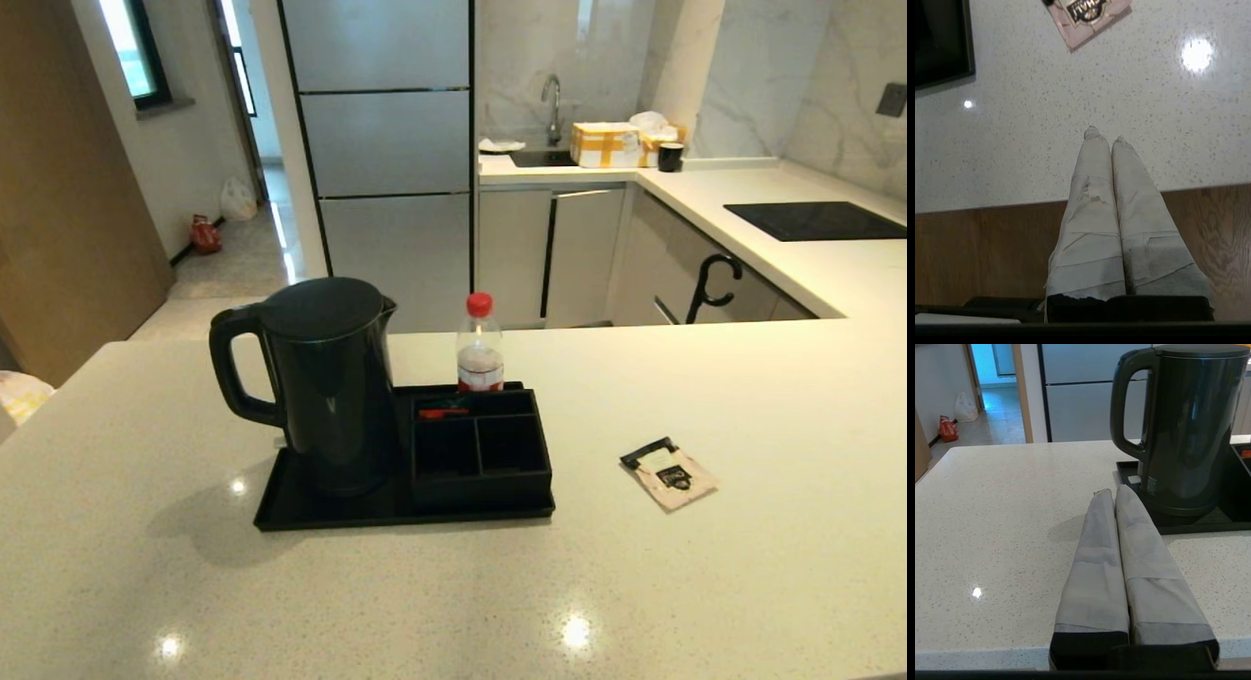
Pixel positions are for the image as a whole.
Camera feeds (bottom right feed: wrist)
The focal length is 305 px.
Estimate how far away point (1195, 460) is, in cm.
45.8
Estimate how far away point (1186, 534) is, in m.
0.474
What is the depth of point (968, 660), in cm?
32.6
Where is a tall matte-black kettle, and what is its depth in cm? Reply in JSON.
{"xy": [1187, 428], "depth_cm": 43.3}
